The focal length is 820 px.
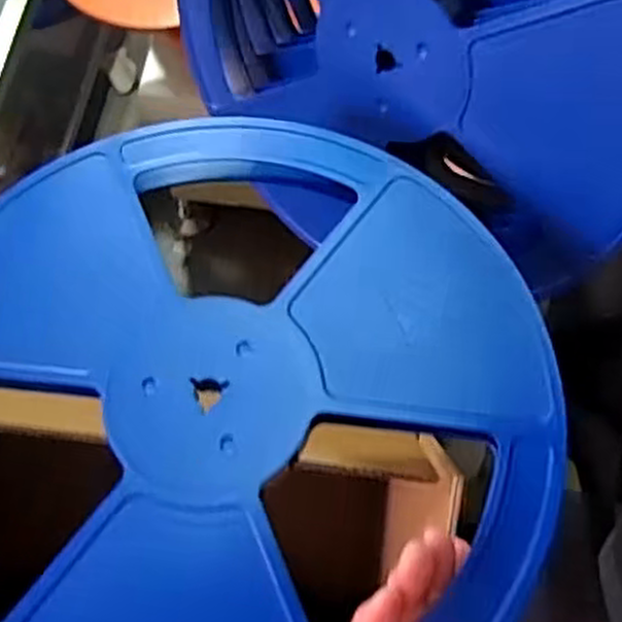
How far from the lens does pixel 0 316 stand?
0.41 meters

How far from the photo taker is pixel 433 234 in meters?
0.43

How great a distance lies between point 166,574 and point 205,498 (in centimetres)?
3.5

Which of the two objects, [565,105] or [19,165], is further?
[19,165]

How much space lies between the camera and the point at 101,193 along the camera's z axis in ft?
1.45

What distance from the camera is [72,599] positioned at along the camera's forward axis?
351mm

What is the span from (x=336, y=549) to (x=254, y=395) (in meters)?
0.53

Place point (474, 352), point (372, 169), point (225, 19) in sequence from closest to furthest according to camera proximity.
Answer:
point (474, 352)
point (372, 169)
point (225, 19)

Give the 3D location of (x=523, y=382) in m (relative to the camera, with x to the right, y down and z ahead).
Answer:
(0.100, 0.033, 0.391)

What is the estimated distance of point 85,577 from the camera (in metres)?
0.35

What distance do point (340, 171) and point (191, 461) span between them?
0.17 metres

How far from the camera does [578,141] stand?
421 mm

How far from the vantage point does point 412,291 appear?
0.41 m

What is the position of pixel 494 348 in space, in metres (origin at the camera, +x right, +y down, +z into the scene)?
(0.088, 0.018, 0.398)

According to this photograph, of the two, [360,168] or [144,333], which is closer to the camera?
[144,333]

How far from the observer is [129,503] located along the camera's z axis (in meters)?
0.36

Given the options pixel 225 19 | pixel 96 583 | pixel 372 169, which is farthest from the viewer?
pixel 225 19

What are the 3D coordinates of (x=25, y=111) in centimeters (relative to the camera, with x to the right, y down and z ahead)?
(-52.0, -36.3, 145.3)

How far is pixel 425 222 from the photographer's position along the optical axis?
16.92 inches

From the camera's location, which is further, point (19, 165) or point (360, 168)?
point (19, 165)

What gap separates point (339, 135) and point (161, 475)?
0.686 feet

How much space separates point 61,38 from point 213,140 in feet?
3.69

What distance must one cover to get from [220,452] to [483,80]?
0.23 meters
